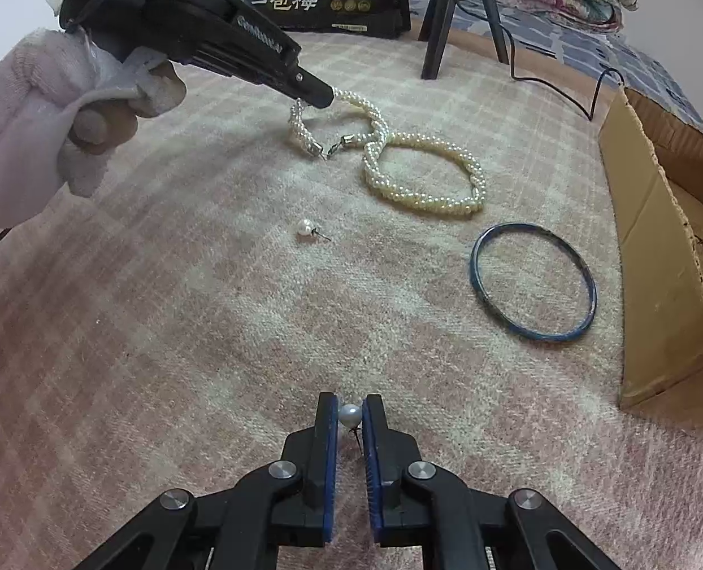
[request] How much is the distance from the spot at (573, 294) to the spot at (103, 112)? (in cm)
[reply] Approx. 25.3 centimeters
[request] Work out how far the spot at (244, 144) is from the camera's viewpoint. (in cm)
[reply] Approx. 22.5 centimeters
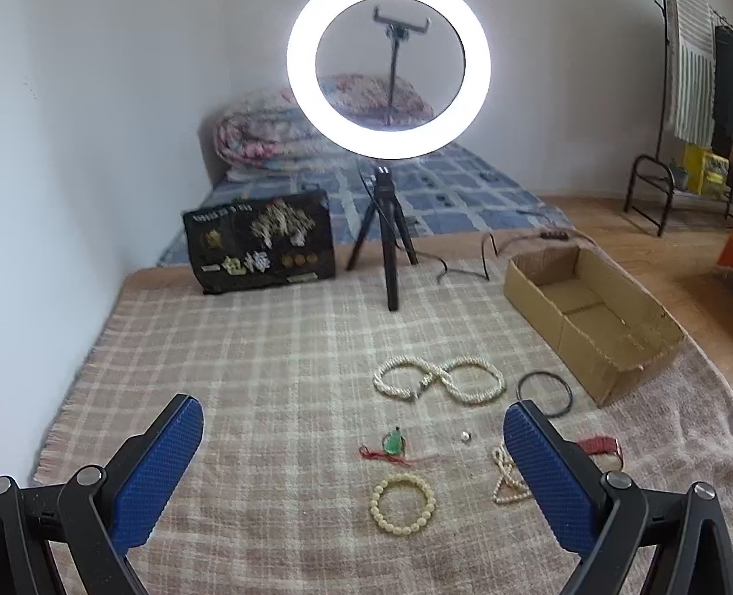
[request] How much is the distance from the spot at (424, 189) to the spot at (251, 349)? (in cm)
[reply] Approx. 73.7 centimeters
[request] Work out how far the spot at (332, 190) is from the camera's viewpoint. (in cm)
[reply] Approx. 101.4 centimeters
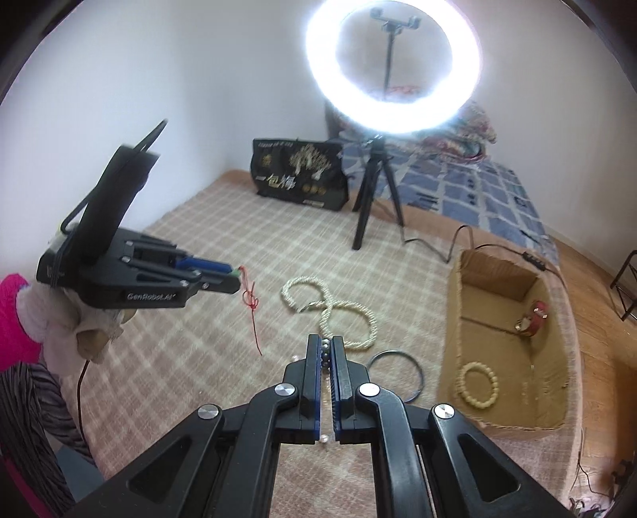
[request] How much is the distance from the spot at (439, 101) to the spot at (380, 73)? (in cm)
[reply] Approx. 134.6 centimeters
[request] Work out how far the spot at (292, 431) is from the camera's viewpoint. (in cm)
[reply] Approx. 6.3 centimeters
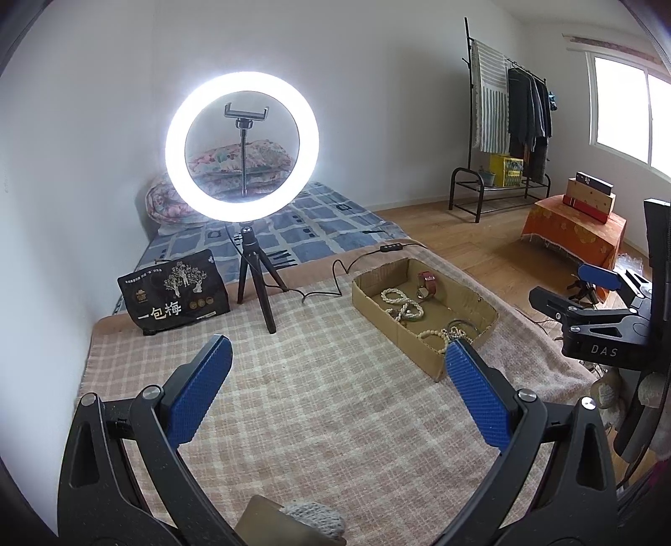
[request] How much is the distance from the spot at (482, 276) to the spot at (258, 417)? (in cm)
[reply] Approx. 121.0 centimeters
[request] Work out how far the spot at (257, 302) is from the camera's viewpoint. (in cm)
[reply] Approx. 56.6 centimeters
